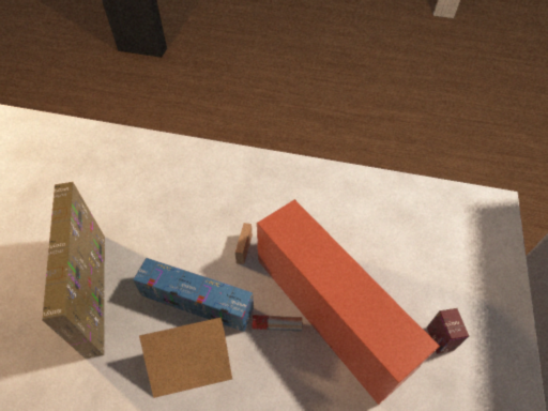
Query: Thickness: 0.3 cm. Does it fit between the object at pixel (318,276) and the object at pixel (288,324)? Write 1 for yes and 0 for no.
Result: 1
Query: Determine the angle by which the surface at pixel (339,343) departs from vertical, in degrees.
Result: 0
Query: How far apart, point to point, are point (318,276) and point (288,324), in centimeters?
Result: 9.5
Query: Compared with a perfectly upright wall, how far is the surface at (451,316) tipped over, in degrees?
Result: 90
